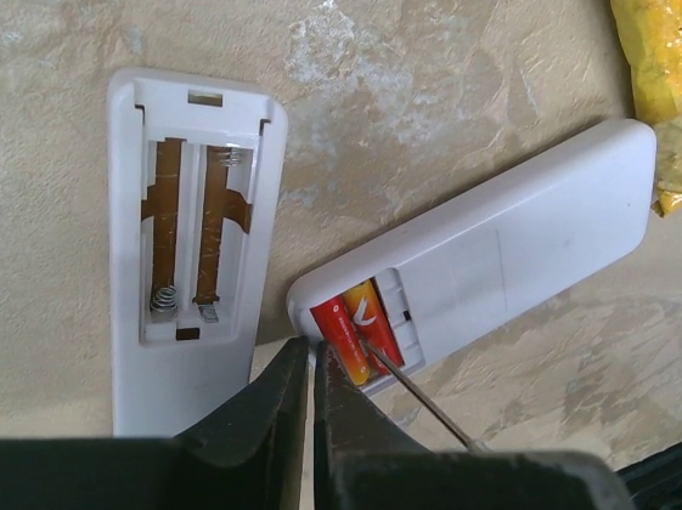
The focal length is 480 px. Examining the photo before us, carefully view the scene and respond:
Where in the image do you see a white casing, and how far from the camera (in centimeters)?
(122,282), 10.9 centimeters

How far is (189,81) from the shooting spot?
0.313ft

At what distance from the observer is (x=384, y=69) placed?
0.128 meters

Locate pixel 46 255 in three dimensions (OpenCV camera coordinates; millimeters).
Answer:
(-72, 0, 114)

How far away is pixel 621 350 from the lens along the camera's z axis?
26.1 cm

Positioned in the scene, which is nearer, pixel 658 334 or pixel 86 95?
pixel 86 95

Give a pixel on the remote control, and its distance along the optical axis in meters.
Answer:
(512,227), 0.152 meters

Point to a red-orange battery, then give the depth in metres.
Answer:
(341,333), 0.143 metres

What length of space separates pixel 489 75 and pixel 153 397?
5.27 inches

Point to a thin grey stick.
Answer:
[427, 402]

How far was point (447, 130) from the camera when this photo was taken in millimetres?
145

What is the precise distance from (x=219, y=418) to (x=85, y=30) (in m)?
0.083

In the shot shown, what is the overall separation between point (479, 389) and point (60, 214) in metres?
0.185

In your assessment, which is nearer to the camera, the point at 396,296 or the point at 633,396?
the point at 396,296

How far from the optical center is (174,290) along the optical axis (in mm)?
121

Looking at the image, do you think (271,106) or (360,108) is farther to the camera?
(360,108)

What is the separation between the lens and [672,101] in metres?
0.153

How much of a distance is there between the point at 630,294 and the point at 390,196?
16.0cm

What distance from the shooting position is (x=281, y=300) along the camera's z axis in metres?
0.150

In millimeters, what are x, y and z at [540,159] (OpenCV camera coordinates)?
(65, -31, 157)

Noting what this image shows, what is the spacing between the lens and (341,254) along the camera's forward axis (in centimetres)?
15.1
